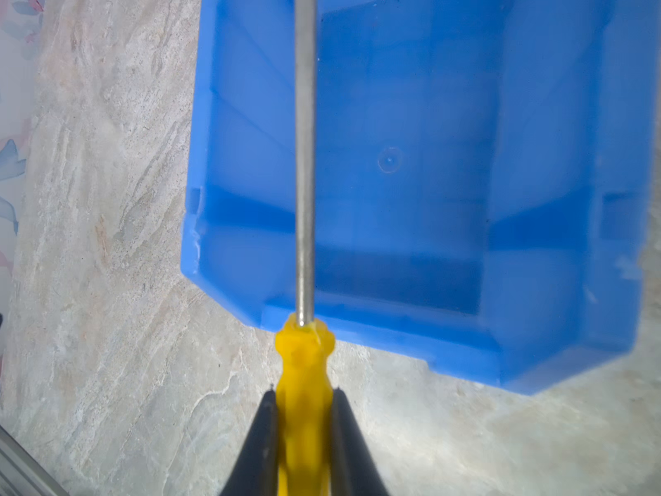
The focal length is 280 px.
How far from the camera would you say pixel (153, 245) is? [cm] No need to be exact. It's 28 cm away.
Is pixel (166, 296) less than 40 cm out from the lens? Yes
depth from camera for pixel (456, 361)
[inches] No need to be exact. I'd estimate 5 in.
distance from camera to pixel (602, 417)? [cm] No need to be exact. Around 17 cm.
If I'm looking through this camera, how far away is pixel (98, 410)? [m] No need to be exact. About 0.31 m from the camera.
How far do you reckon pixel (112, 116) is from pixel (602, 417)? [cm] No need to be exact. My estimate is 49 cm.
